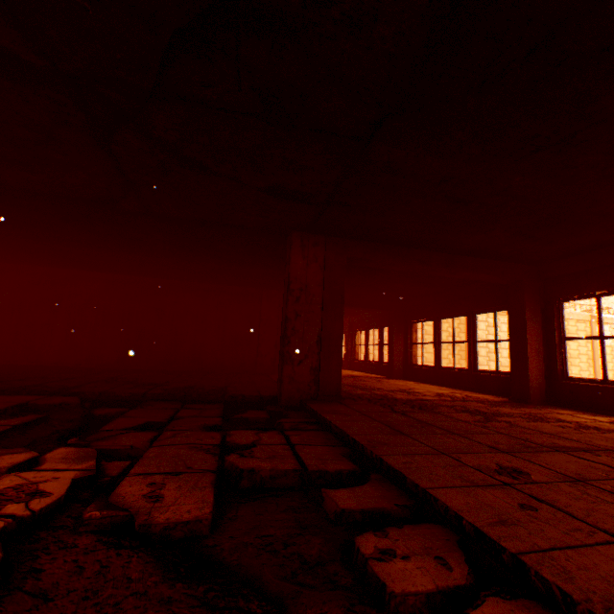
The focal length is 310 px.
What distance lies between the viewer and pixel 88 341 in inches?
335

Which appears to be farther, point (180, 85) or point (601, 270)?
point (601, 270)

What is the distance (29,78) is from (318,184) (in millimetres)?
2619

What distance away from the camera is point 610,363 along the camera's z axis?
52.7 m

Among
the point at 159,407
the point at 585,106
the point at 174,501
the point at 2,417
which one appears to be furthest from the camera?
the point at 159,407

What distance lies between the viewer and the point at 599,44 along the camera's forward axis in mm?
1876

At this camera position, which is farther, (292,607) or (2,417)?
(2,417)

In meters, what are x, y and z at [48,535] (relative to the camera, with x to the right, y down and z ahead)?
(-1.07, 0.94, 1.26)

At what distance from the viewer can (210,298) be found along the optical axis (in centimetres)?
941

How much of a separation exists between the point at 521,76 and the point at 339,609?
3131 millimetres

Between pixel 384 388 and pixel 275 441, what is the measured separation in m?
4.91

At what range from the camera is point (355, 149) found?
2945mm

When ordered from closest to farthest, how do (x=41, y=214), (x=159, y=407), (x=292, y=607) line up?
(x=292, y=607), (x=159, y=407), (x=41, y=214)

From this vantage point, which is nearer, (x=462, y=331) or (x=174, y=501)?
(x=174, y=501)

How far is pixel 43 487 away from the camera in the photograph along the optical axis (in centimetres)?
150

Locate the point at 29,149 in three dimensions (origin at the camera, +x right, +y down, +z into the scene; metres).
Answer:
(-3.01, -1.71, 3.32)

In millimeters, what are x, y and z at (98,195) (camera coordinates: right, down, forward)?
(-2905, -1556, 4273)

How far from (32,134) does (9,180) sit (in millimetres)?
1496

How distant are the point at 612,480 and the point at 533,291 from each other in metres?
5.01

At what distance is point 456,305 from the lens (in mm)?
8438

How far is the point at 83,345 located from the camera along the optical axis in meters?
8.45

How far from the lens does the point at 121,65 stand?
214cm

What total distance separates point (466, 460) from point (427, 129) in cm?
266
